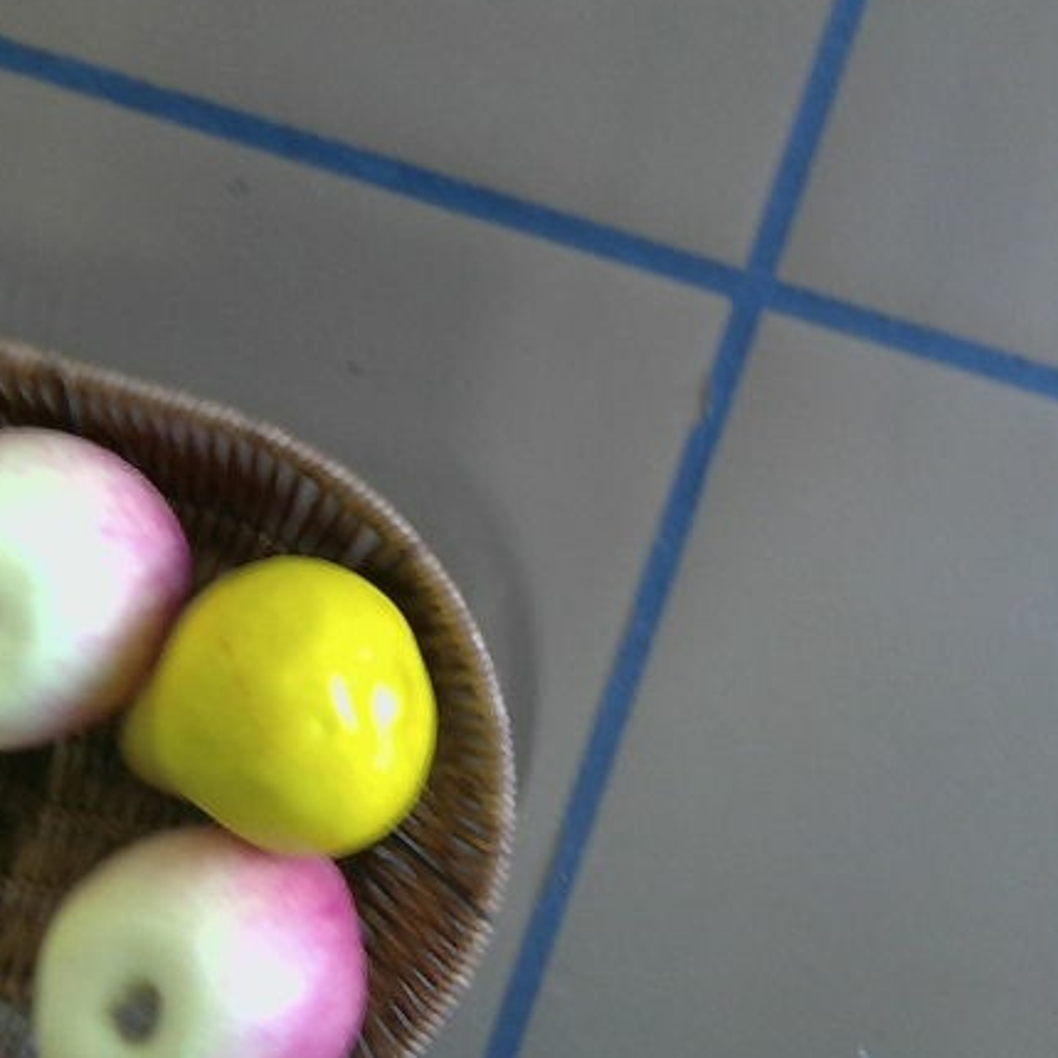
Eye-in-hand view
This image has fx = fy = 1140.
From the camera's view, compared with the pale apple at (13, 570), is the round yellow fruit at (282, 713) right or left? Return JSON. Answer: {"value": "right"}
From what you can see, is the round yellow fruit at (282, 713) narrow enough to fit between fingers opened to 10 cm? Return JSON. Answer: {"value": true}
